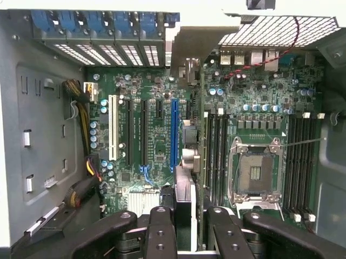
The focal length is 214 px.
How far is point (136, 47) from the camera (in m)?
0.199
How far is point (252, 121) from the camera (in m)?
0.290
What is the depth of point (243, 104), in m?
0.288
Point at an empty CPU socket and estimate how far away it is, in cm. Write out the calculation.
Position in the image: (255, 173)
Opposite edges: (253, 194), (256, 154)
Span in pixels = sqrt((256 - 253)**2 + (194 - 154)**2) = 40 px
Physical span ~ 5.8 cm
Distance = focal length * physical span / span in pixels = 214 * 5.8 / 40 = 31.0 cm
